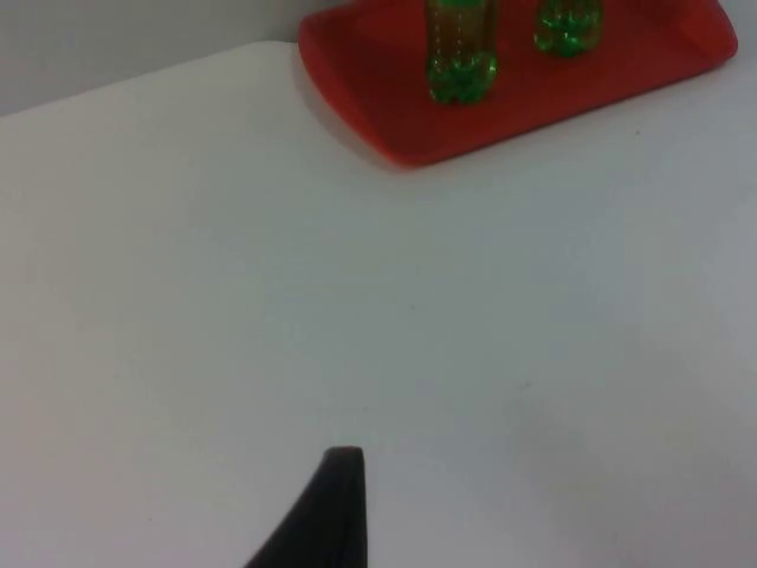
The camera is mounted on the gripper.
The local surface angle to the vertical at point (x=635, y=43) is 89°.
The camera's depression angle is 49°.
